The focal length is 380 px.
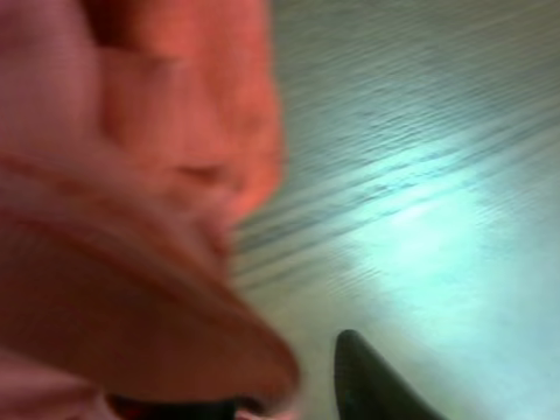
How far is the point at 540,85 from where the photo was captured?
16.9 centimetres

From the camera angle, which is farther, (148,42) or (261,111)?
(261,111)

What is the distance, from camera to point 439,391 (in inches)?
9.45

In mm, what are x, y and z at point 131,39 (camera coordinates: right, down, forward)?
(-43, -49, 109)

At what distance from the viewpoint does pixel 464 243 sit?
0.194 metres

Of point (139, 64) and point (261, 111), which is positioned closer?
point (139, 64)

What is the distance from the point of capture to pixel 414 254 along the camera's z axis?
18.6 centimetres

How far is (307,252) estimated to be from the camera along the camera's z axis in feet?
0.541

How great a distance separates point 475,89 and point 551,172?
75mm

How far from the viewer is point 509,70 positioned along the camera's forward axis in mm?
161

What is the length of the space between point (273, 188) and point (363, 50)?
6.1 centimetres

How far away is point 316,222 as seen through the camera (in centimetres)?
16.0

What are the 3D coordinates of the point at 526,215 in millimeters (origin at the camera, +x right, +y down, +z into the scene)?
(133, 3, 200)

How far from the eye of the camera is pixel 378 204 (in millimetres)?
167

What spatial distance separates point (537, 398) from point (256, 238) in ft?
0.921

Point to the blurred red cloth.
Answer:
(68, 175)

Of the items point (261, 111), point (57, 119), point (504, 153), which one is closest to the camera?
point (57, 119)

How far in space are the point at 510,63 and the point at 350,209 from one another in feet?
0.305
